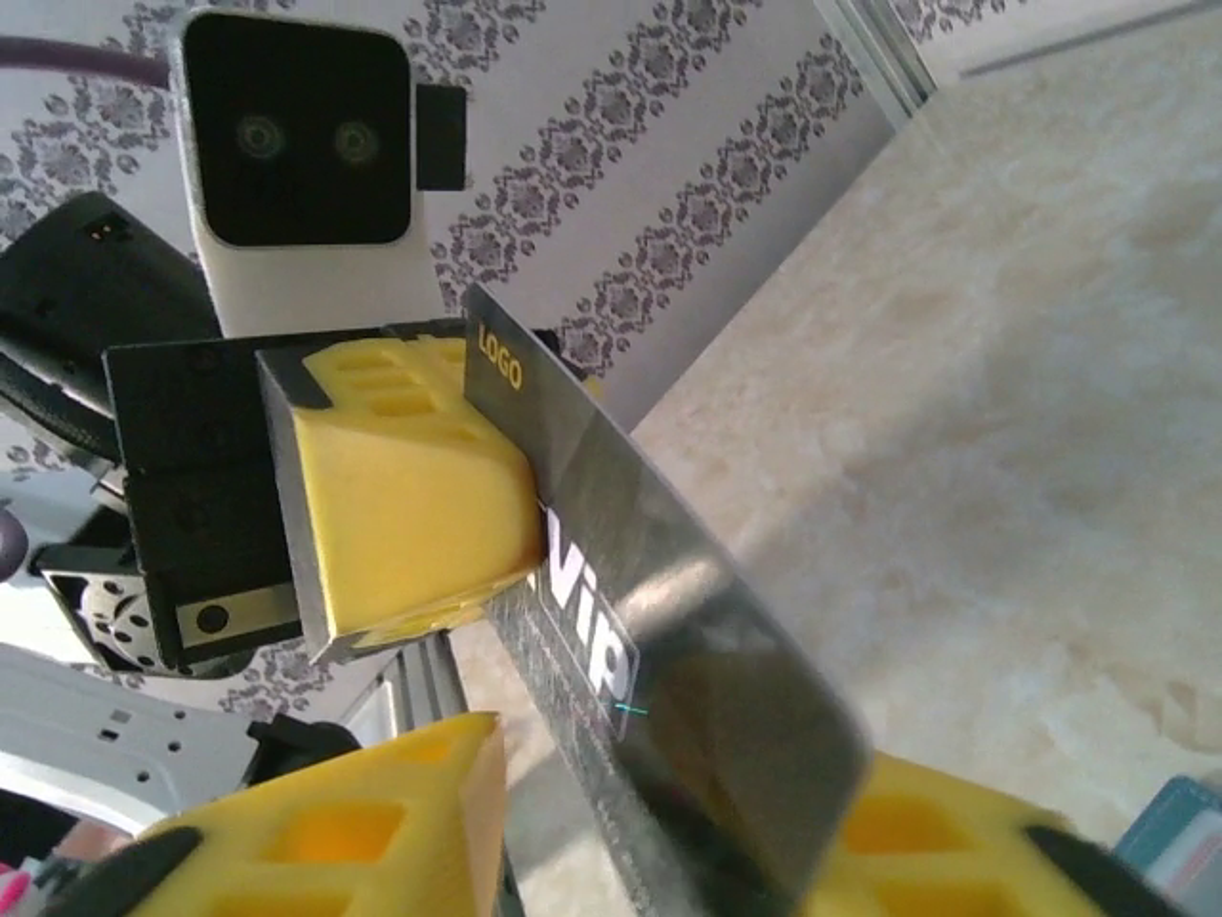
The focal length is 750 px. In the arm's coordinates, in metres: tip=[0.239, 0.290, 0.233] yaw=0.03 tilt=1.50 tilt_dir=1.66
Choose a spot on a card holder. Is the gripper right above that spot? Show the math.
Card holder: at (1177, 843)
Where the gripper would land: (616, 750)
Gap right in the picture ≈ 0.036 m
Gap up in the picture ≈ 0.070 m (as if seen from straight overhead; perspective puts the point's pixel below the landing spot)
Picture right, in the arm's axes = (cos(yaw), sin(yaw)) = (cos(0.03), sin(0.03)) = (1.000, 0.030)
Picture up, in the arm's axes = (-sin(yaw), cos(yaw)) = (-0.030, 1.000)
Move = gap right × picture right + gap up × picture up = 0.036 × (1.000, 0.030) + 0.070 × (-0.030, 1.000) = (0.034, 0.071) m
Target = tip + move = (0.239, 0.290) + (0.034, 0.071) = (0.273, 0.361) m
Length of the move = √(0.034² + 0.071²) = 0.079 m
Lined up (within 0.02 m)? 0.079 ≥ 0.02, so no
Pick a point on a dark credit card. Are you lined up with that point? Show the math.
Dark credit card: at (686, 652)
Where the gripper would land: (616, 750)
Gap right in the picture ≈ 0.023 m
Gap up in the picture ≈ -0.010 m (as if seen from straight overhead; perspective puts the point's pixel above the landing spot)
Picture right, in the arm's axes = (cos(yaw), sin(yaw)) = (cos(0.03), sin(0.03)) = (1.000, 0.030)
Picture up, in the arm's axes = (-sin(yaw), cos(yaw)) = (-0.030, 1.000)
Move = gap right × picture right + gap up × picture up = 0.023 × (1.000, 0.030) + (-0.010) × (-0.030, 1.000) = (0.023, -0.009) m
Target = tip + move = (0.239, 0.290) + (0.023, -0.009) = (0.262, 0.281) m
Length of the move = √(0.023² + (-0.009)²) = 0.025 m
Lined up (within 0.02 m)? 0.025 ≥ 0.02, so no
